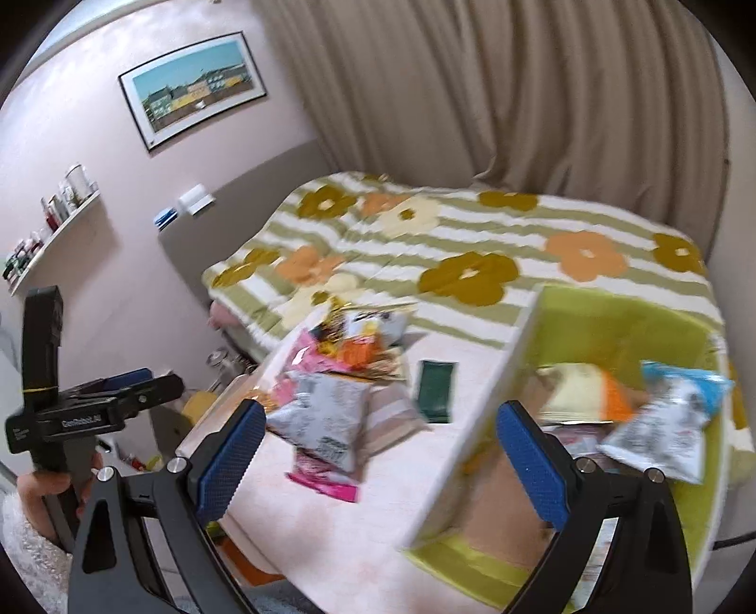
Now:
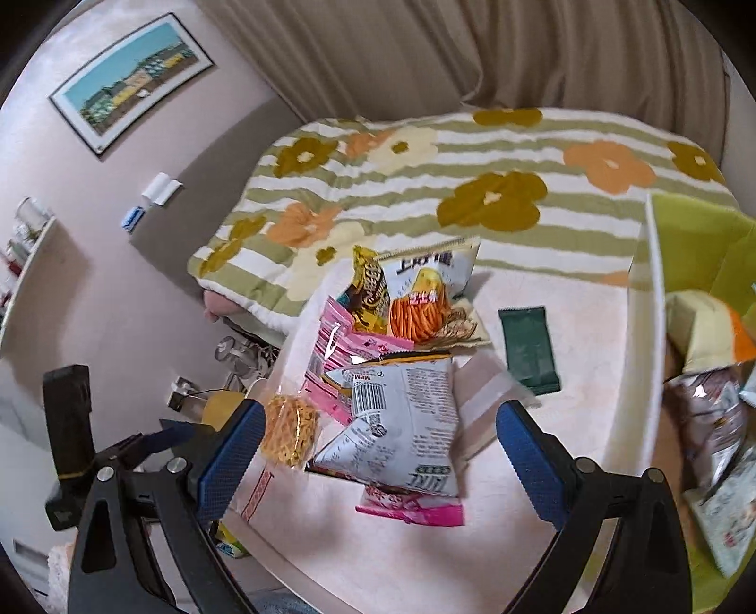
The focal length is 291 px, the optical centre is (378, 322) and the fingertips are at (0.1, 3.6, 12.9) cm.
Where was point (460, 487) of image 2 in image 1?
[359, 472]
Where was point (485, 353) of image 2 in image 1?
[397, 385]
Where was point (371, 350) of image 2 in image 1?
[322, 366]
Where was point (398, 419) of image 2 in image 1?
[320, 403]
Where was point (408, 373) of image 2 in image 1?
[336, 382]
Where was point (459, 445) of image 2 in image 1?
[362, 440]
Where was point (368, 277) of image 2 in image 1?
[334, 320]
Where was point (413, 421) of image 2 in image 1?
[329, 408]
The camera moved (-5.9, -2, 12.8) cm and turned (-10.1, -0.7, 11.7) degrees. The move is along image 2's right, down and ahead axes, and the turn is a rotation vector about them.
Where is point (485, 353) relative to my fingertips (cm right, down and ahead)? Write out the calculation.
Same point in image 1: (397, 385)
Lens distortion: small
Without the rotation = (397, 385) rotated by (10.1, 0.7, -11.7) degrees = (407, 328)
Shift in x = 407 - 485 = -78 px
Pixels from centre = 407 - 378 = 29 px
Depth = (focal length * move right - pixels from centre * move ahead) / shift = (291 * (-5.9) - 29 * 12.8) / (-78) = (-1716.9 - 371.2) / (-78) = -2088.1 / (-78) = 26.8 cm
Right of the camera: about 10.4 cm
Down from the camera: about 3.0 cm
Offset = (right, down, depth) - fingertips = (10.4, 3.0, 26.8) - (0.1, 3.6, 12.9) = (10.3, -0.6, 13.9) cm
Is that point where the fingertips would close? no
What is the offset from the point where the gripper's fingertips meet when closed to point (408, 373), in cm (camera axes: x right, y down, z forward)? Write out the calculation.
Same point in image 1: (336, 382)
Lens distortion: small
Without the rotation = (336, 382) rotated by (10.1, 0.7, -11.7) degrees = (348, 337)
Shift in x = 348 - 408 = -60 px
Pixels from centre = 348 - 378 = -30 px
Depth = (focal length * move right - pixels from centre * move ahead) / shift = (291 * (-5.9) - (-30) * 12.8) / (-60) = (-1716.9 - (-384)) / (-60) = -1332.9 / (-60) = 22.2 cm
Right of the camera = (x - centre x) * depth / focal length = (408 - 378) * 22.2 / 291 = 2.3 cm
Down from the camera = (y - centre y) * depth / focal length = (373 - 322) * 22.2 / 291 = 3.9 cm
Offset = (right, down, depth) - fingertips = (2.3, 3.9, 22.2) - (0.1, 3.6, 12.9) = (2.2, 0.3, 9.3) cm
Is that point where the fingertips would close? no
